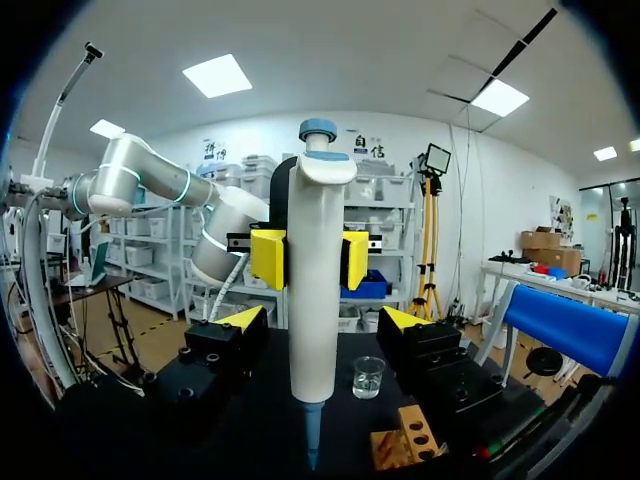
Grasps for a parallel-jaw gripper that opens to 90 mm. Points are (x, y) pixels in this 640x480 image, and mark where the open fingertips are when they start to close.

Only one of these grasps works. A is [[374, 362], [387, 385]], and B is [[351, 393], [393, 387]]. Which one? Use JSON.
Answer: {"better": "A", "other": "misses"}

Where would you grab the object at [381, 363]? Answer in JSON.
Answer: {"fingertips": [[347, 373], [387, 376]]}

